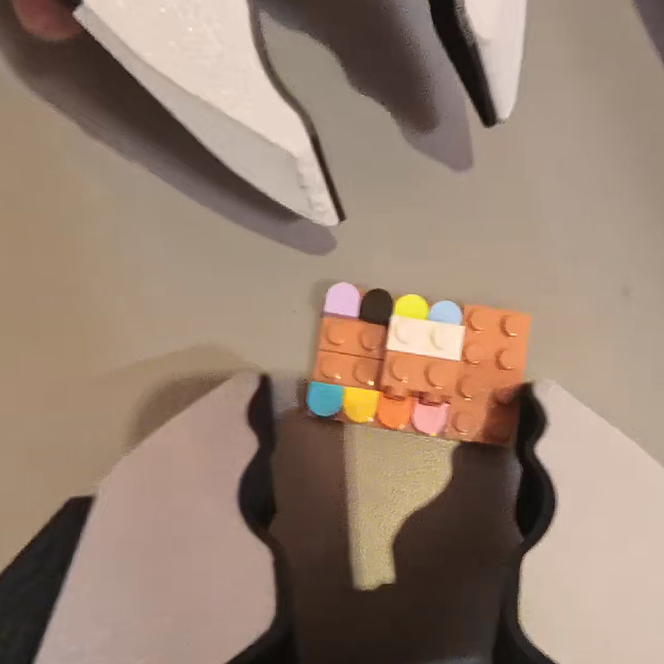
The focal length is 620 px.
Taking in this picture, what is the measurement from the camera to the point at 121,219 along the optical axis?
16.3 cm

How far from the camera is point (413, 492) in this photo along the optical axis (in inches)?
5.51

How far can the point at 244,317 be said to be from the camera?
15.4cm

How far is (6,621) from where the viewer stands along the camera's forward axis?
73 mm

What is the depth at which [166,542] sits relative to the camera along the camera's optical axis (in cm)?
8.3

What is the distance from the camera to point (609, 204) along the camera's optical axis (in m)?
0.157

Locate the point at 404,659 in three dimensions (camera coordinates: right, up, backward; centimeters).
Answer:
(1.7, -7.5, -12.9)

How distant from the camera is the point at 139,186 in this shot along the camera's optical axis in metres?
0.165

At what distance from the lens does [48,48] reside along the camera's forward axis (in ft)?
0.580

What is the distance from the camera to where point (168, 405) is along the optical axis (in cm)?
14.9
